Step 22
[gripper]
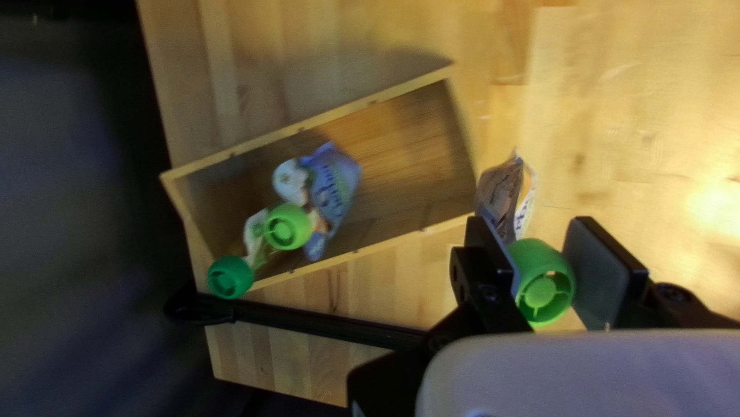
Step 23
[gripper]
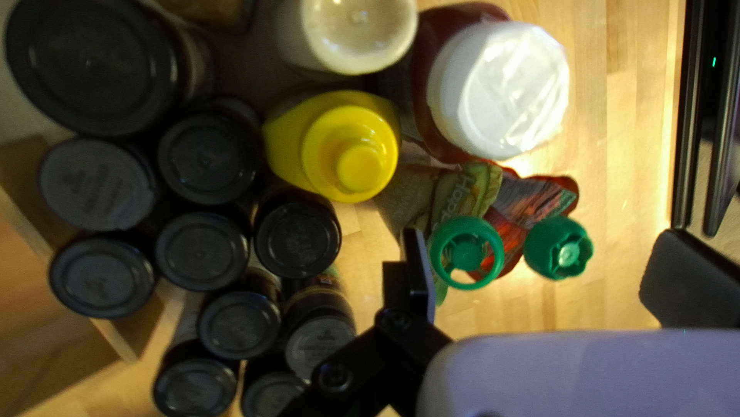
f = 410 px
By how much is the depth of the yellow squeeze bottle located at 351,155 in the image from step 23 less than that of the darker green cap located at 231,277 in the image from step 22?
15.5 cm
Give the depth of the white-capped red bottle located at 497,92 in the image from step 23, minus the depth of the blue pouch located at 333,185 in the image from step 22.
-20.2 cm
